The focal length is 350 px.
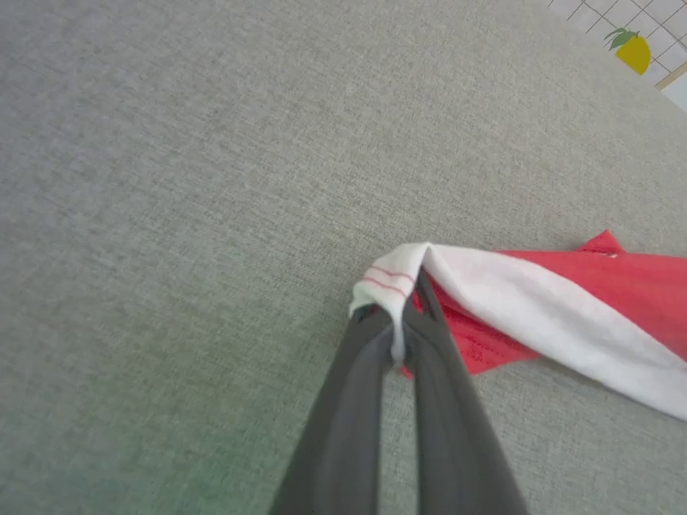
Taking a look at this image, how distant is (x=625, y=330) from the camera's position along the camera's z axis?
0.14 metres

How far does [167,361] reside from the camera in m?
0.10

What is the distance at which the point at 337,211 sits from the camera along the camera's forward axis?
13.1 cm

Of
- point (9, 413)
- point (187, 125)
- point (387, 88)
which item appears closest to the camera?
point (9, 413)

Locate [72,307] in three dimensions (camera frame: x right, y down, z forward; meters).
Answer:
(-0.072, 0.013, 0.100)

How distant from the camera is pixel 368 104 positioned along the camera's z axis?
153mm

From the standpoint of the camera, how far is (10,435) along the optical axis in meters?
0.09

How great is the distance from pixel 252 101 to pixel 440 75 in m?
0.10

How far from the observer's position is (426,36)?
0.18 metres

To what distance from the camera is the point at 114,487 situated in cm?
9.1

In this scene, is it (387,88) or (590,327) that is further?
(387,88)

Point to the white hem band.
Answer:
[388,282]

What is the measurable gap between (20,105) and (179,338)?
3.47 inches

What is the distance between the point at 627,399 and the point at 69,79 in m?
0.25

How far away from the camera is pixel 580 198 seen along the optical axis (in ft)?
0.56

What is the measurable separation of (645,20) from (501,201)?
726mm

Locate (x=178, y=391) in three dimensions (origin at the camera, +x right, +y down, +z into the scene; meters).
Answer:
(-0.044, 0.036, 0.100)

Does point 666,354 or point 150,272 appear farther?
point 666,354
